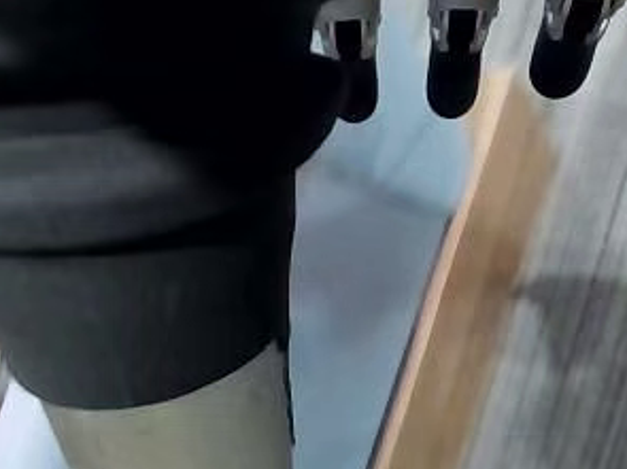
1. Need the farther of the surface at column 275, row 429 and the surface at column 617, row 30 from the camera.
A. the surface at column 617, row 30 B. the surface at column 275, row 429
A.
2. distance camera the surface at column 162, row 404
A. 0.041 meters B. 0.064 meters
B.
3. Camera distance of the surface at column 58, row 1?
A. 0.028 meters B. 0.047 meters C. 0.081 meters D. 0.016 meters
B.
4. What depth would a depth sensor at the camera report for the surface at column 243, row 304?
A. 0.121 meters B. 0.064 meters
B.
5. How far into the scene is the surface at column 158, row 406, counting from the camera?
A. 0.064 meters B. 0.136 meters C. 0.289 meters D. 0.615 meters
A.
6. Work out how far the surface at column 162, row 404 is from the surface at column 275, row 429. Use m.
0.015 meters.
